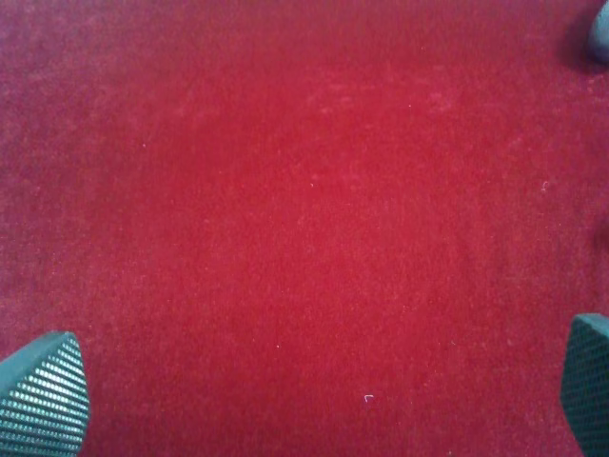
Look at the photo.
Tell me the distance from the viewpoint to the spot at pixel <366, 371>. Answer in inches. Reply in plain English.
In this image, the depth of the spot at pixel <366, 371> is roughly 14.6 in.
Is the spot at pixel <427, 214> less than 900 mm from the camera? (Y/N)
Y
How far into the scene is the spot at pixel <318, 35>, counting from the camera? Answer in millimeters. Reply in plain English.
The estimated depth of the spot at pixel <318, 35> from the camera is 550 mm.
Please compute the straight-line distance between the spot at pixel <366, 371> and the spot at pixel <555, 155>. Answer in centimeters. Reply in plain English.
Between the spot at pixel <366, 371> and the spot at pixel <555, 155>, the distance is 23.9 cm.
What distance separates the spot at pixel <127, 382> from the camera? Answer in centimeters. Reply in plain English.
Relative to the camera, the spot at pixel <127, 382> sits at a depth of 37.0 cm.
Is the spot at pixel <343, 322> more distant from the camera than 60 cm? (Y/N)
N
